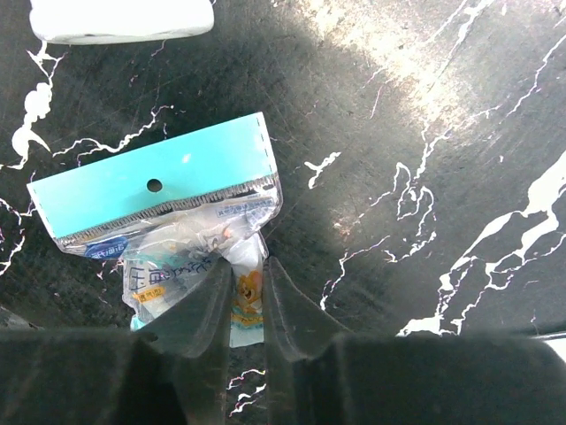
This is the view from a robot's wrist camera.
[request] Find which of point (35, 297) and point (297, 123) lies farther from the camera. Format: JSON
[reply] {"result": "point (35, 297)"}
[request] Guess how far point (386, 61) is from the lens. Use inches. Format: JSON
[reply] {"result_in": 5}
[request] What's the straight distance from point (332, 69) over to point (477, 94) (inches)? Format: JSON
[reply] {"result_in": 2}
